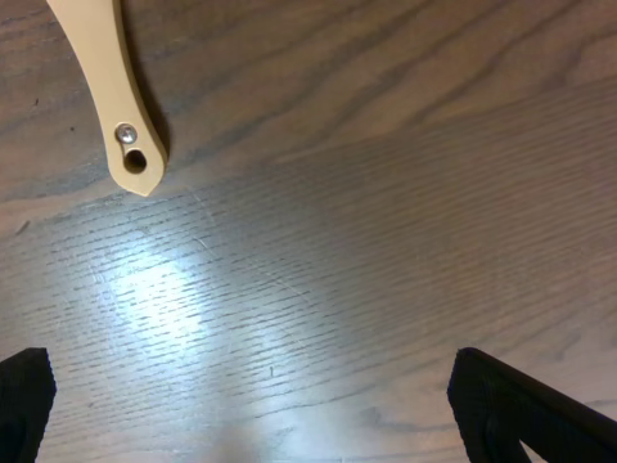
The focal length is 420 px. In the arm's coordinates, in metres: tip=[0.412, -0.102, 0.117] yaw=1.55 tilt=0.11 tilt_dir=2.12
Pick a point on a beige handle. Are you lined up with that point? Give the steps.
Beige handle: pixel (90, 18)
Where the gripper would land: (226, 207)
Error right in the picture ≈ -0.053 m
Error up in the picture ≈ 0.085 m
Picture right, in the arm's axes = (cos(yaw), sin(yaw)) = (cos(1.55), sin(1.55)) = (0.021, 1.000)
Picture up, in the arm's axes = (-sin(yaw), cos(yaw)) = (-1.000, 0.021)
Move = error right · picture right + error up · picture up = -0.053 · (0.021, 1.000) + 0.085 · (-1.000, 0.021) = (-0.086, -0.051) m
Goal = tip + move = (0.412, -0.102) + (-0.086, -0.051) = (0.326, -0.153) m
Distance to move = √((-0.086)² + (-0.051)²) = 0.100 m
Lined up (within 0.02 m)? 0.100 ≥ 0.02, so no
